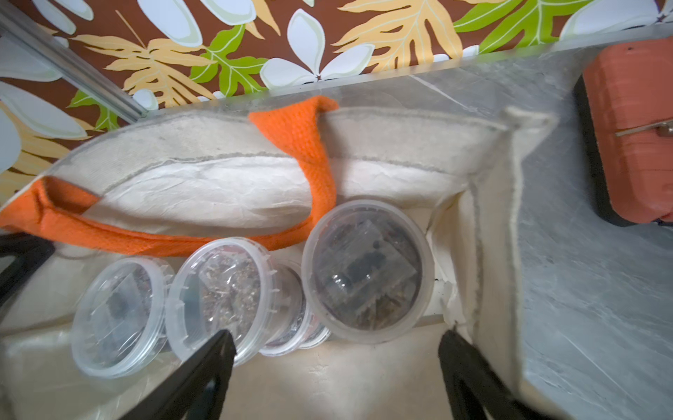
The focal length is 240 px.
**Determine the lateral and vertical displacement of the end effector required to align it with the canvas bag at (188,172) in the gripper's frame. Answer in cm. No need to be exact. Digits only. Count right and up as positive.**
-10, 4

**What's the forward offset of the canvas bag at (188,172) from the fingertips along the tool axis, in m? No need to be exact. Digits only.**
0.08

